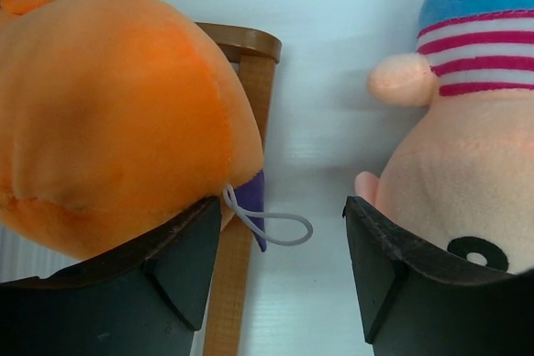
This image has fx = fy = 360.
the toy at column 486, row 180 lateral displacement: Right by 7.6 cm
